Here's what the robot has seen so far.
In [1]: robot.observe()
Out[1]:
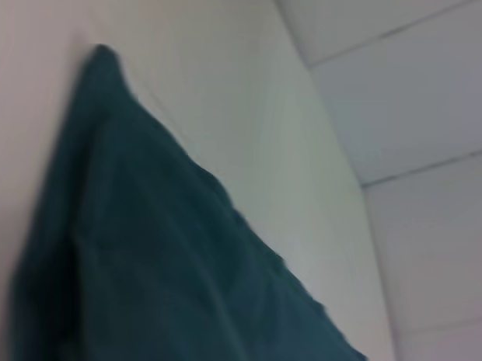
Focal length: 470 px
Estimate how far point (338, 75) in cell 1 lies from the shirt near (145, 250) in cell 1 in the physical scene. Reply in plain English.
I'd say 78 centimetres.

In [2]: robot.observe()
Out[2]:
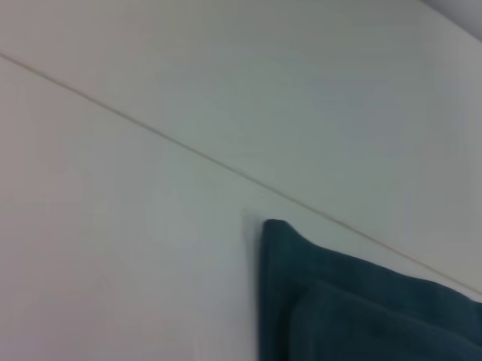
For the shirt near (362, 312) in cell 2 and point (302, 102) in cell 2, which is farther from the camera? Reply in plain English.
Point (302, 102) in cell 2, I'd say.

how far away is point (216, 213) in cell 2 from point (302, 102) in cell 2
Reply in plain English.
approx 16 centimetres

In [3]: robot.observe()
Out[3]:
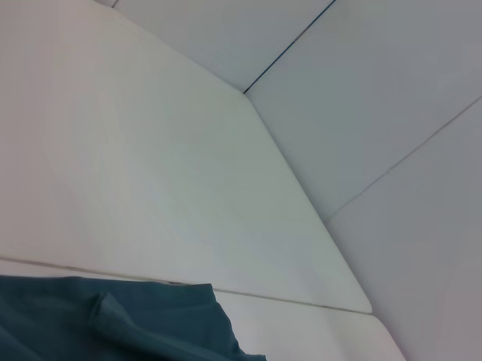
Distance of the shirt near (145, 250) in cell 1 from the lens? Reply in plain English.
Estimated at 26 centimetres.

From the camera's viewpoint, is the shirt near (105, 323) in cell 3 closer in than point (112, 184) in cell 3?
Yes.

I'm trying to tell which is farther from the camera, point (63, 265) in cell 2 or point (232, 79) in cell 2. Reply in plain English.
Point (232, 79) in cell 2 is the more distant one.

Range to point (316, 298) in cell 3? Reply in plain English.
I'd estimate 65 centimetres.

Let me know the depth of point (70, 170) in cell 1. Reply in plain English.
Its depth is about 23 centimetres.

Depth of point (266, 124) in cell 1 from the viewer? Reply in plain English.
About 57 centimetres from the camera.

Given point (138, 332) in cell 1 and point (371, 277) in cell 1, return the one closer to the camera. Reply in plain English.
Closer: point (138, 332) in cell 1

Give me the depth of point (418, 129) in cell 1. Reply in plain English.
It's roughly 104 centimetres from the lens.

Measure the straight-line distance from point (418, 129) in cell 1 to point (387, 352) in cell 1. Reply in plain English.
About 48 centimetres.

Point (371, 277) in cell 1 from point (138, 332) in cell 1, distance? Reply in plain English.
Close to 77 centimetres.

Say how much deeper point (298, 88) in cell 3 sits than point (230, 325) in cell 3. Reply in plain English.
Point (298, 88) in cell 3 is 54 centimetres farther back.

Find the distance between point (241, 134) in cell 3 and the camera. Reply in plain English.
It's about 88 centimetres away.

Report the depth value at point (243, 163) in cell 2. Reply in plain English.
About 31 centimetres.

